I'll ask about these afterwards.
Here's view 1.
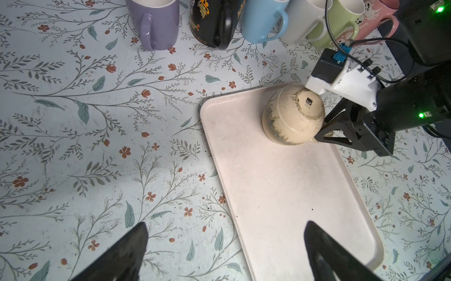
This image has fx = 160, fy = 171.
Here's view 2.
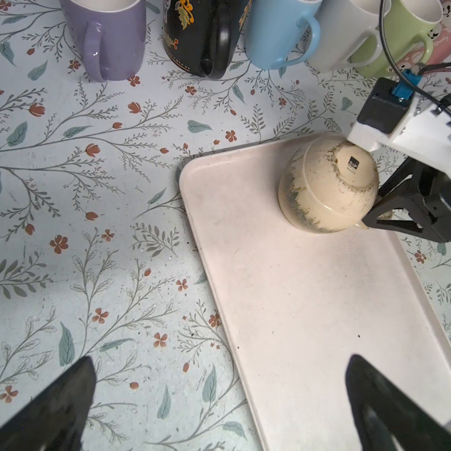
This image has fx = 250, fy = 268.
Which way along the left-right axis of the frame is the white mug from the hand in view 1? right
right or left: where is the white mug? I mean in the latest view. right
